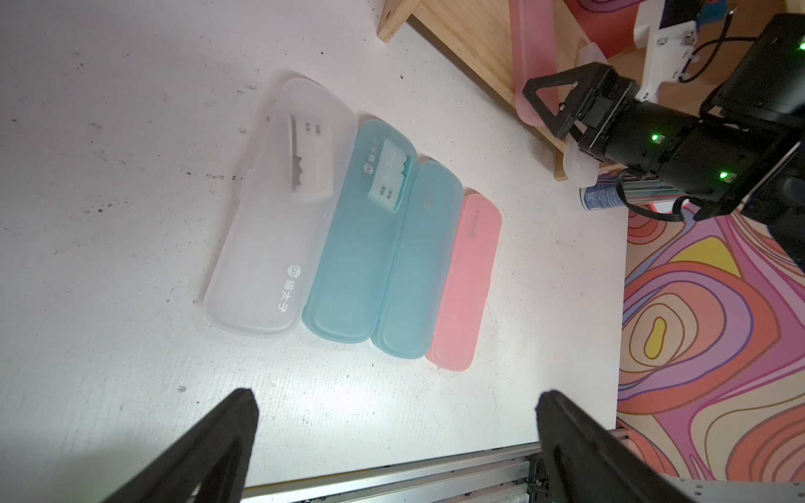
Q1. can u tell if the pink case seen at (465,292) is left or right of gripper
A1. right

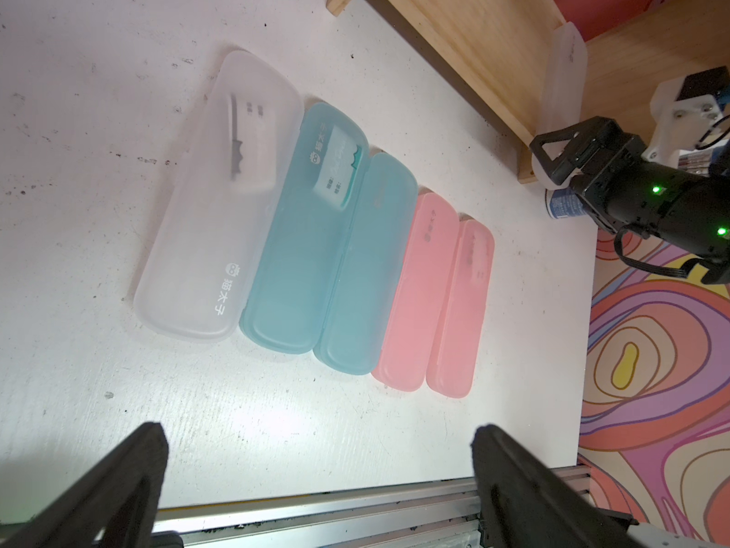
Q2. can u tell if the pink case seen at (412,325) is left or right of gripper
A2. right

